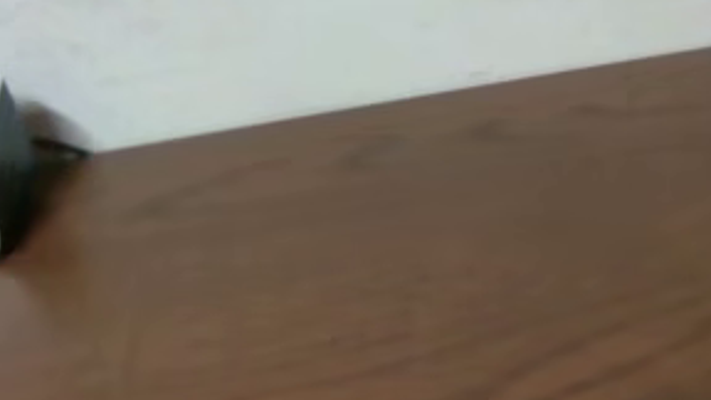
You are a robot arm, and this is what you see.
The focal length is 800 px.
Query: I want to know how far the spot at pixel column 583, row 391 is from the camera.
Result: Close to 31.7 cm.
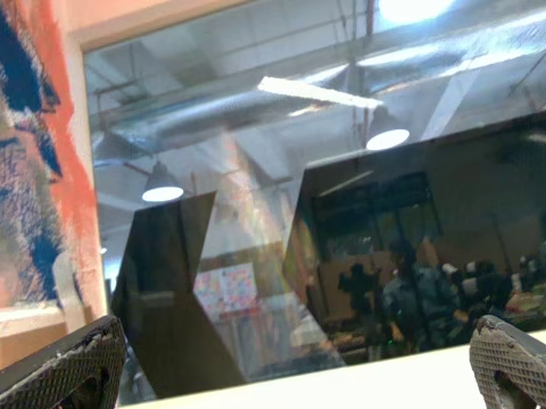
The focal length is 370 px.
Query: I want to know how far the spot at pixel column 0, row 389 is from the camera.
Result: Close to 6.5 cm.
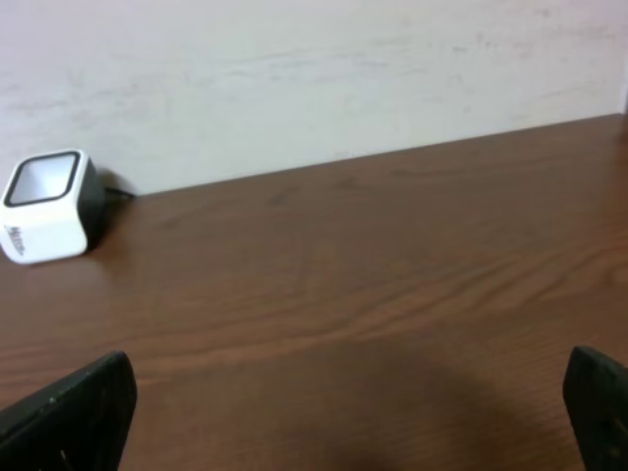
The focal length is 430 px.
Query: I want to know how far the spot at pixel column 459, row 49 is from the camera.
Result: Close to 52.8 cm.
